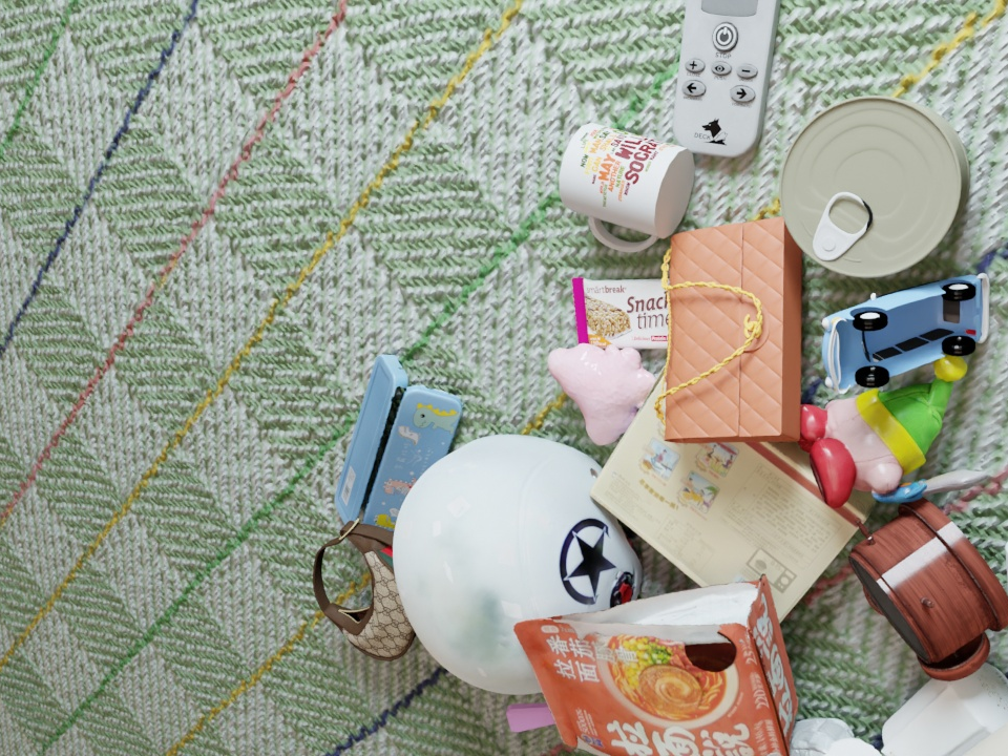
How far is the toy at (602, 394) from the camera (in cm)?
87.6
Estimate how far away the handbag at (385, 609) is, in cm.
104.8
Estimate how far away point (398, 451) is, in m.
0.996
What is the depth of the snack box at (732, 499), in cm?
84.7
